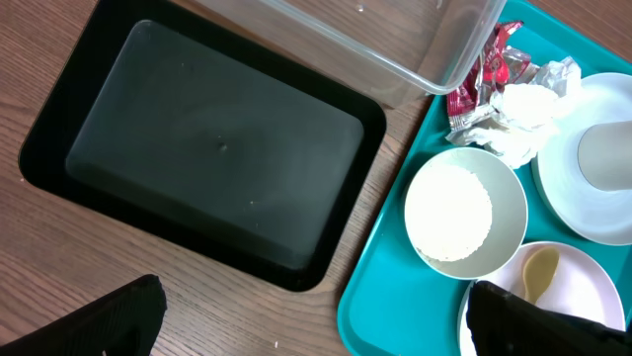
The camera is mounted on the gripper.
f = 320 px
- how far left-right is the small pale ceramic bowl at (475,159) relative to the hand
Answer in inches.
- right: 6.0 inches
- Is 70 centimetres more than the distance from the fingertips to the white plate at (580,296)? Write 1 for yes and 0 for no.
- 1
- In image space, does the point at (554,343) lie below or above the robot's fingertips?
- below
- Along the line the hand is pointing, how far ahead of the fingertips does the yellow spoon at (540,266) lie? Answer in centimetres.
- 19.4 centimetres
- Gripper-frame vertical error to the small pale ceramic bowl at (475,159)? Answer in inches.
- down: 1.8 inches
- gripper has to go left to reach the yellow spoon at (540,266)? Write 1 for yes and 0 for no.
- 0
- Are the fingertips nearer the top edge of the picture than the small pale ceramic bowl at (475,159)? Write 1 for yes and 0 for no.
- 0
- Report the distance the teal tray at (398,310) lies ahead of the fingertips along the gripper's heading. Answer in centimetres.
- 16.5 centimetres
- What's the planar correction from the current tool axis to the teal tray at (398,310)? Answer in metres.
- right: 0.084 metres / down: 0.192 metres
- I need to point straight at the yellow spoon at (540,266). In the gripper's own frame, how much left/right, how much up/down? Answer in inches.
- right: 9.4 inches / down: 6.3 inches
